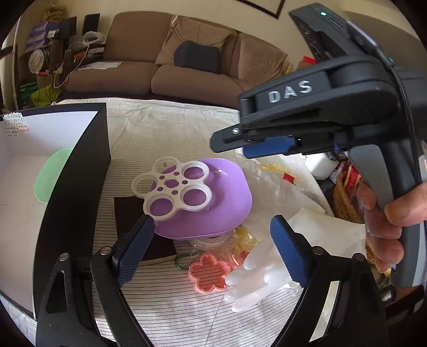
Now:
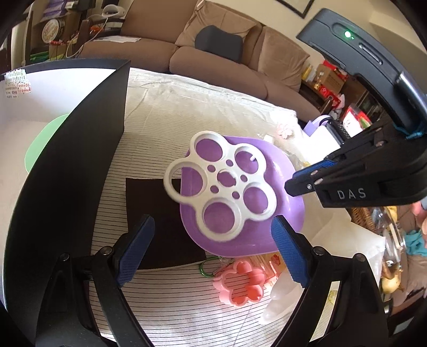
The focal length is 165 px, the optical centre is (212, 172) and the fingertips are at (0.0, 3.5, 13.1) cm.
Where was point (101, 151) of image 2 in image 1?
[94, 178]
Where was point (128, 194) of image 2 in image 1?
[116, 209]
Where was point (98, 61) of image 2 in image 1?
[83, 105]
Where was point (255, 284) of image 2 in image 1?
[222, 274]
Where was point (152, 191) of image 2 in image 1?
[136, 205]
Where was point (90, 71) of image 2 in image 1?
[77, 113]
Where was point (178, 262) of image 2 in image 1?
[154, 257]
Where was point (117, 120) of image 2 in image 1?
[104, 152]
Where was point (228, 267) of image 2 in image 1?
[196, 260]
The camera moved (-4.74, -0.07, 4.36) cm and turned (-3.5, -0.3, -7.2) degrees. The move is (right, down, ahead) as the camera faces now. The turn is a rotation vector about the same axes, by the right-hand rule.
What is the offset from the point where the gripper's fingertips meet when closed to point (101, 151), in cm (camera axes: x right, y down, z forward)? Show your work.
Same point in image 1: (94, 178)
Lens distortion: too large to triangulate
Depth ≈ 14.6 cm
Right of the camera ≈ -11.8 cm
Down from the camera ≈ -2.2 cm
Offset = (right, down, depth) - fingertips = (-11.8, -2.2, 14.6) - (0.0, 3.5, 13.1) = (-11.8, -5.7, 1.5) cm
Is that point where the fingertips would close? no
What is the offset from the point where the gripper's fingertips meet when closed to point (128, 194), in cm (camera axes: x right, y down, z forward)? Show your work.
Same point in image 1: (116, 209)
Lens distortion: too large to triangulate
Depth ≈ 15.2 cm
Right of the camera ≈ -8.6 cm
Down from the camera ≈ 2.2 cm
Offset = (right, down, depth) - fingertips = (-8.6, 2.2, 15.2) - (0.0, 3.5, 13.1) = (-8.6, -1.3, 2.1) cm
Is that point where the fingertips would close? no
